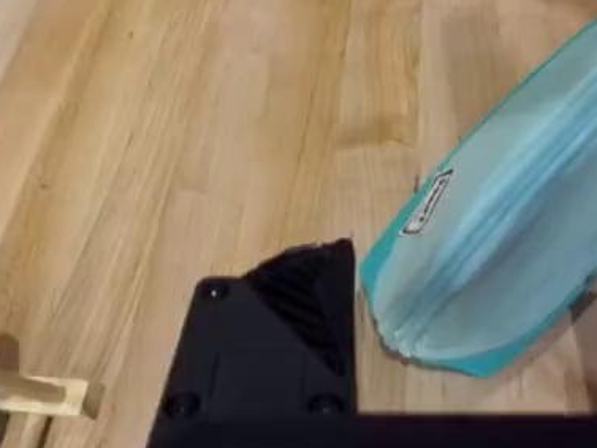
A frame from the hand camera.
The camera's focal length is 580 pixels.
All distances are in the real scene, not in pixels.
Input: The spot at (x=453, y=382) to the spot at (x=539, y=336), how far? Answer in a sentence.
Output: The estimated distance from the spot at (x=539, y=336) to the spot at (x=453, y=382) is 0.044 m.
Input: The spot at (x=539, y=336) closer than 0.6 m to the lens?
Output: yes
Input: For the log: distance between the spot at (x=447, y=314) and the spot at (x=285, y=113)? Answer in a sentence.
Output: From the spot at (x=447, y=314) to the spot at (x=285, y=113) it is 0.177 m.
